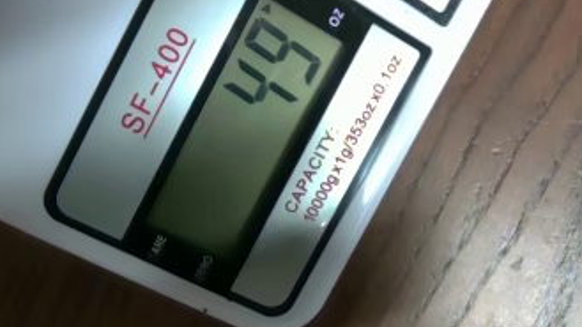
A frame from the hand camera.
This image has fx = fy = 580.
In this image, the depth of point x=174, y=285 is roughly 13 centimeters.
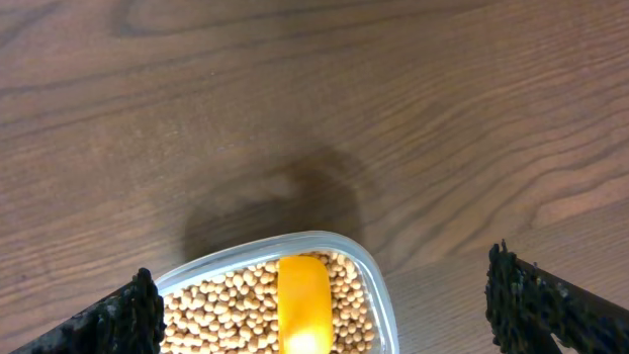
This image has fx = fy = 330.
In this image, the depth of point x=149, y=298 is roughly 9 centimeters.
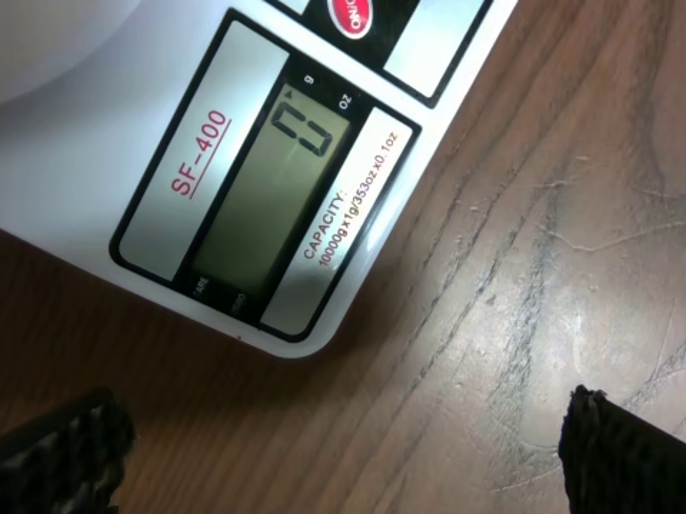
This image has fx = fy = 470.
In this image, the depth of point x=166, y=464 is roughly 15 centimeters.
